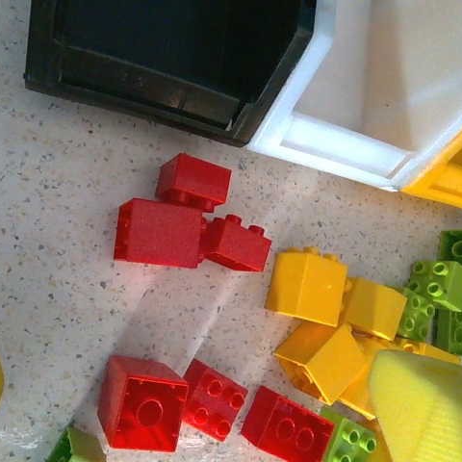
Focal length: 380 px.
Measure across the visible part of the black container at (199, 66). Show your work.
True size: about 12.4 cm
Opposite edges: (25, 72), (290, 72)
Size in the image = 290 - 25 = 265 px
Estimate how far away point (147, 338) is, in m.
0.21
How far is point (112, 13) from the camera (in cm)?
21.7
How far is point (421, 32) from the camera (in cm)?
24.8
